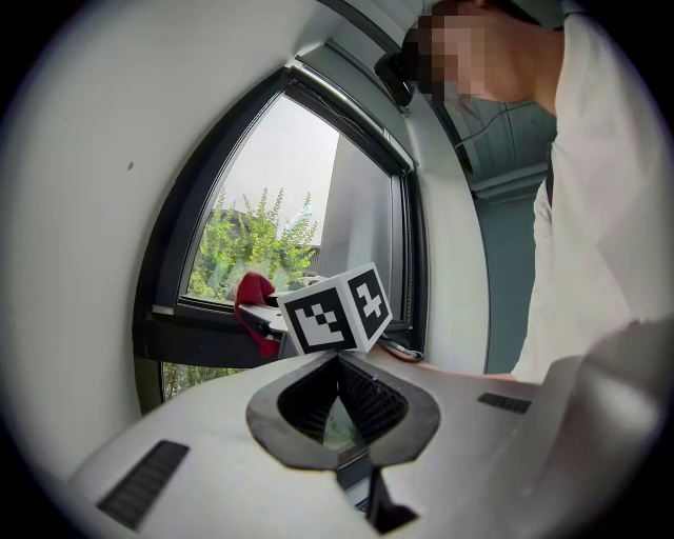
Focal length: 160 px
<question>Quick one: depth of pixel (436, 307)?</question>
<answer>21.3 inches</answer>
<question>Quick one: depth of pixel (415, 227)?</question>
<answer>25.3 inches</answer>
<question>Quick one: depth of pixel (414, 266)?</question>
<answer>24.0 inches</answer>
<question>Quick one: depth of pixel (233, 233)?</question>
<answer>12.2 inches</answer>
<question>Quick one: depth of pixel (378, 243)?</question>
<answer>27.0 inches</answer>
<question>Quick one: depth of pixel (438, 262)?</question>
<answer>22.5 inches</answer>
